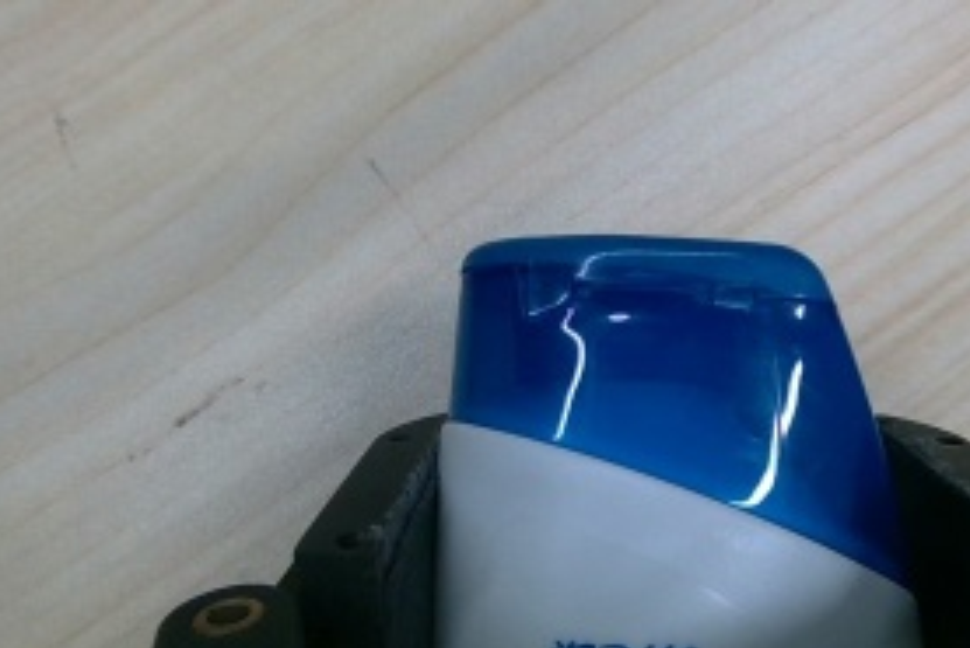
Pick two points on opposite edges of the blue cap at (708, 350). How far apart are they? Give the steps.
Physical span ≈ 2.4 cm
Endpoints: (663, 476), (748, 242)
Span in the image = sqrt((748 - 663)^2 + (476 - 242)^2) = 249 px
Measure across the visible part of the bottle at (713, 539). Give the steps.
Physical span ≈ 4.7 cm
Endpoints: (442, 539), (898, 539)
Span in the image = 898 - 442 = 456 px
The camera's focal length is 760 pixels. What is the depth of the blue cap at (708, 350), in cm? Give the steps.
Distance from the camera = focal length * physical span / span in the image = 760 * 2.4 / 249 = 7.3 cm
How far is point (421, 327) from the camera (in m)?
0.12
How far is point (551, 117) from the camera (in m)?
0.12
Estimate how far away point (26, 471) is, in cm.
11.6
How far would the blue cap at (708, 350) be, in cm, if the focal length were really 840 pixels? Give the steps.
Distance from the camera = focal length * physical span / span in the image = 840 * 2.4 / 249 = 8.1 cm
